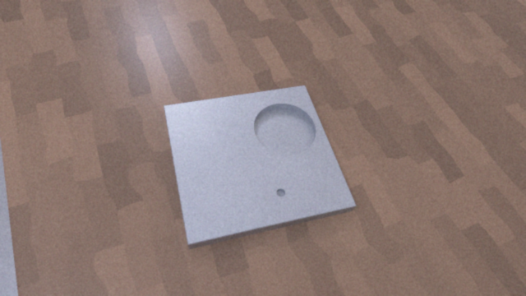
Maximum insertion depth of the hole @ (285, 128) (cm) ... 0.7
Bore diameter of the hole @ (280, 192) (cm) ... 0.7
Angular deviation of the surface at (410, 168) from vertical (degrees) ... 90
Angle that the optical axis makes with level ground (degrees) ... 58
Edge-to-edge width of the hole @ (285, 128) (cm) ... 5.4
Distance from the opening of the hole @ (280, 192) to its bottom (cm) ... 0.4
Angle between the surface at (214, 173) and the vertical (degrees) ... 90
